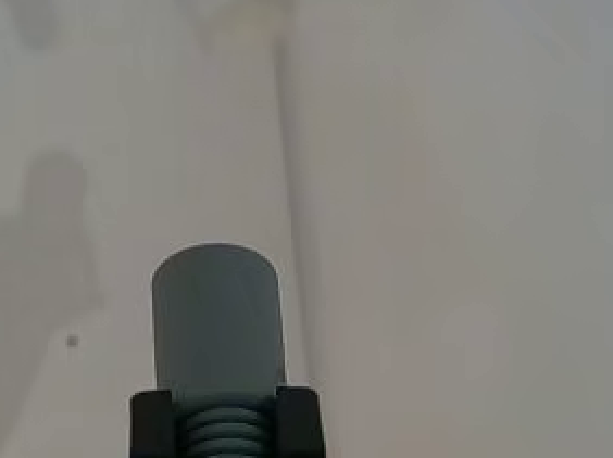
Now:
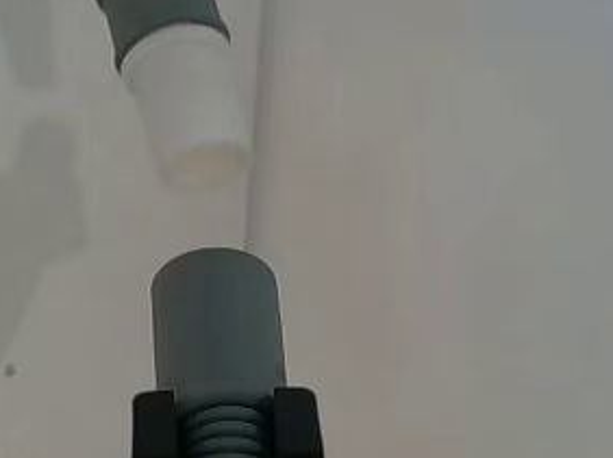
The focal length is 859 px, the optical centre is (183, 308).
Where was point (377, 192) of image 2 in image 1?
[403, 96]
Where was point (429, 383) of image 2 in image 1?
[496, 280]
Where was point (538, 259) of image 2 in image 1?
[589, 125]
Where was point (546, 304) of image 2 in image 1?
[607, 170]
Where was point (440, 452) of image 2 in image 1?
[522, 349]
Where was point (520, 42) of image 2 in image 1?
out of view
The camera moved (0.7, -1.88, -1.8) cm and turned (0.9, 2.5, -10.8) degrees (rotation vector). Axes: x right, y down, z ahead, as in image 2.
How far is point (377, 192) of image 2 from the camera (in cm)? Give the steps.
In image 1: (403, 96)
Lens distortion: small
Corrected for the turn = (403, 96) rotated by (-0.9, -2.5, 10.8) degrees = (397, 153)
Parallax in y = 153 - 192 = -39 px
Pixels from centre = 153 - 308 = -155 px
Depth = (focal length * move down - pixels from centre * move ahead) / parallax = (859 * (-1.88) - (-155) * (-1.8)) / (-39) = (-1614.92 - 279) / (-39) = -1893.92 / (-39) = 48.6 cm
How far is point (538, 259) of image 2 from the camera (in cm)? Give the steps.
In image 1: (589, 125)
Lens distortion: small
Corrected for the turn = (589, 125) rotated by (-0.9, -2.5, 10.8) degrees = (568, 216)
Parallax in y = 216 - 259 = -43 px
Pixels from centre = 216 - 308 = -92 px
Depth = (focal length * move down - pixels from centre * move ahead) / parallax = (859 * (-1.88) - (-92) * (-1.8)) / (-43) = (-1614.92 - 165.6) / (-43) = -1780.52 / (-43) = 41.4 cm
